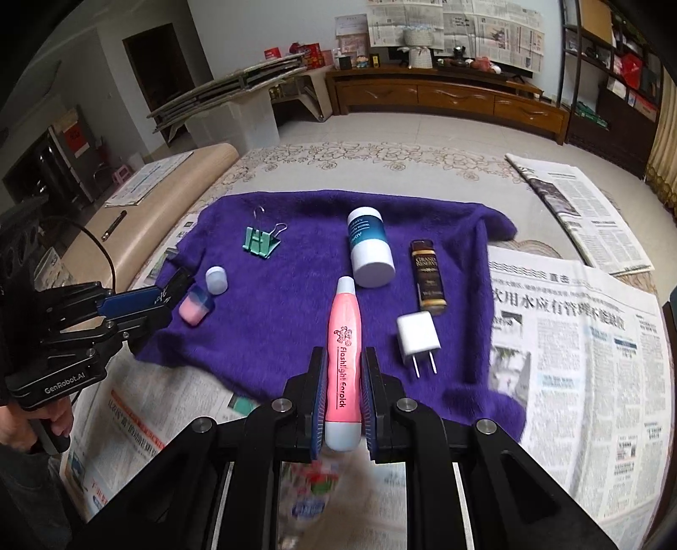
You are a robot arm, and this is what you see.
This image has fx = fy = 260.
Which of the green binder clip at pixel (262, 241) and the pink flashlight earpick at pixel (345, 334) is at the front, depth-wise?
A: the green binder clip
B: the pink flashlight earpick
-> B
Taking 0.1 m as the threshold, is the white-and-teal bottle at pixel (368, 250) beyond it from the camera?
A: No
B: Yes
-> B
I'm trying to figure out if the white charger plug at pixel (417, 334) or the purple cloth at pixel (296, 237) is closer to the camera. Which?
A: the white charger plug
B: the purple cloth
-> A
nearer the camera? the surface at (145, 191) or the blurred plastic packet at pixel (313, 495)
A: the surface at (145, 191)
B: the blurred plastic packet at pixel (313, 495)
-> B
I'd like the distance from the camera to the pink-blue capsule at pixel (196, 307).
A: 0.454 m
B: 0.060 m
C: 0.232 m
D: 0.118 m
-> C
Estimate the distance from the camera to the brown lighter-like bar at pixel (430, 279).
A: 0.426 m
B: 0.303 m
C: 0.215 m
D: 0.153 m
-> C
